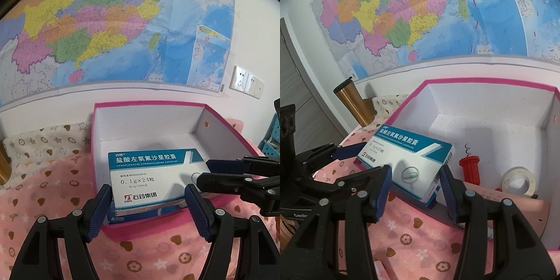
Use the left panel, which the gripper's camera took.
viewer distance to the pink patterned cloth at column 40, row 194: 200 mm
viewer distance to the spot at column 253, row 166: 120 mm
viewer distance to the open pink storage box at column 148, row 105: 298 mm
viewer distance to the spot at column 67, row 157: 295 mm
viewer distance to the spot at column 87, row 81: 262 mm
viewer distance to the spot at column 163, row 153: 147 mm
